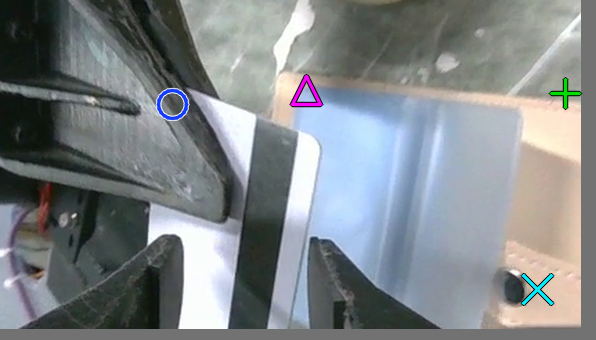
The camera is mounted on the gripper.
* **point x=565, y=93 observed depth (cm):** 18.4
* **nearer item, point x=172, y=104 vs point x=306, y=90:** point x=172, y=104
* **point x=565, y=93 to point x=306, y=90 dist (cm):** 10.6
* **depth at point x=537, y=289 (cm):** 15.3
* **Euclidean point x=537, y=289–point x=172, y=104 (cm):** 10.2
